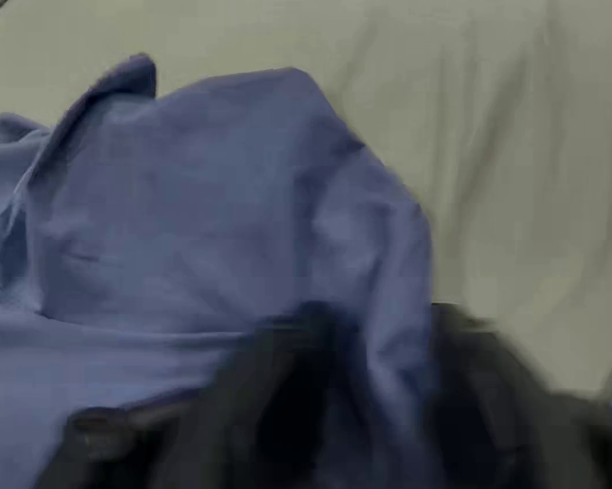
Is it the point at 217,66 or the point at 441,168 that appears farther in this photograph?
the point at 217,66

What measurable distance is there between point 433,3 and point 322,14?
0.285 ft

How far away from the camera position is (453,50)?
0.528ft

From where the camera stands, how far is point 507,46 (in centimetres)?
15.8

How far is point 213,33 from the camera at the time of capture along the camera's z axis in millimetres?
203

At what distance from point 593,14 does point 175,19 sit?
386 mm

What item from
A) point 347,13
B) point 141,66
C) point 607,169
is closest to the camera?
point 607,169

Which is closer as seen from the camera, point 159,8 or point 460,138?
point 460,138

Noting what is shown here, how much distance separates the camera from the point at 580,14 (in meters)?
0.166

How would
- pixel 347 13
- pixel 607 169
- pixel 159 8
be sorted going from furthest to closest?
pixel 159 8 → pixel 347 13 → pixel 607 169

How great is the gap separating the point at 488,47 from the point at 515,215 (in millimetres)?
121

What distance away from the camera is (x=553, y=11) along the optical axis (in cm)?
17.1

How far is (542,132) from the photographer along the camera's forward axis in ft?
0.423

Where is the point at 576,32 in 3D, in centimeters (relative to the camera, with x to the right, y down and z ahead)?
(20.9, -15.9, 15.7)

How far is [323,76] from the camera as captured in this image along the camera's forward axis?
0.541 feet

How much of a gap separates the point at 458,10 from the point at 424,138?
0.457 ft

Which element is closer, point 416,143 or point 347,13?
point 416,143

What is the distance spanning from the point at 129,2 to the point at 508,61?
14.94 inches

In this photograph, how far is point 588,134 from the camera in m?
0.124

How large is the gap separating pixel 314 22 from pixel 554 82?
0.545 ft

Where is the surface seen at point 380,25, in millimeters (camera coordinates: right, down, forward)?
(45, -144, 180)

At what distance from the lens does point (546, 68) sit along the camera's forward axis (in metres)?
0.146

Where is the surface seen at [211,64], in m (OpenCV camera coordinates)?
(-0.066, -0.109, 0.186)
